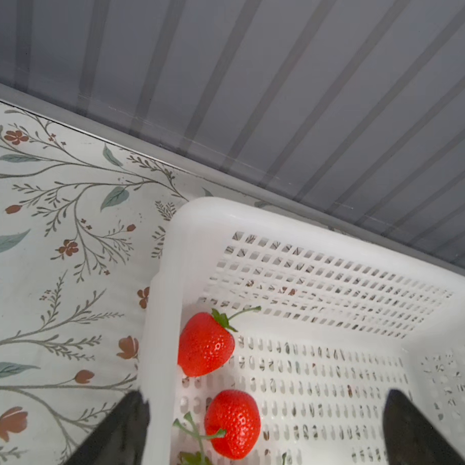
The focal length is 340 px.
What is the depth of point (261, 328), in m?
0.315
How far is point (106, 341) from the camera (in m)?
0.246
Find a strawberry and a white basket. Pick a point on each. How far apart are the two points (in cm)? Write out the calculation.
Strawberry: pixel (207, 343), depth: about 24.6 cm
White basket: pixel (369, 322), depth: about 34.9 cm
Offset across the image: about 15.0 cm
Depth offset = 34.9 - 24.6 = 10.3 cm
Straight-line distance = sqrt(offset across the image^2 + depth offset^2) = sqrt(15.0^2 + 10.3^2) = 18.2 cm
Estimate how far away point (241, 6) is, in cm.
29.7
